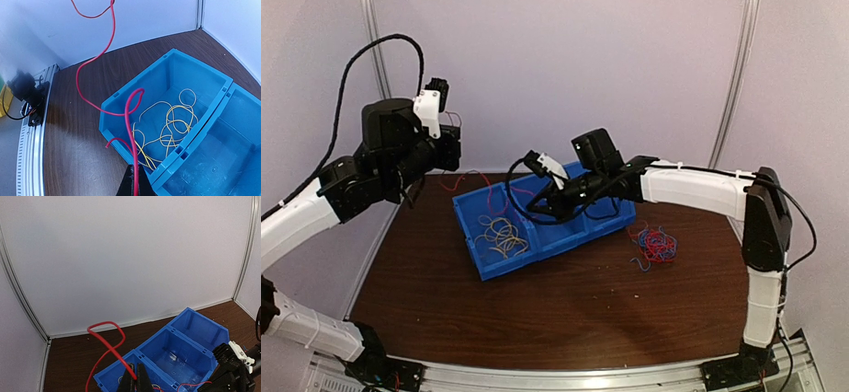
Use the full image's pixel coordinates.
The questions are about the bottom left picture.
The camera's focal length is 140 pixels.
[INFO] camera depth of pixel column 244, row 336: 51.2 centimetres
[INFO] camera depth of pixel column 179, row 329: 56.2 centimetres
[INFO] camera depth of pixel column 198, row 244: 53.2 centimetres
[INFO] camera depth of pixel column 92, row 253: 46.4 centimetres
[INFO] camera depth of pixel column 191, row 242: 52.3 centimetres
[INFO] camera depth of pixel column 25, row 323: 46.5 centimetres
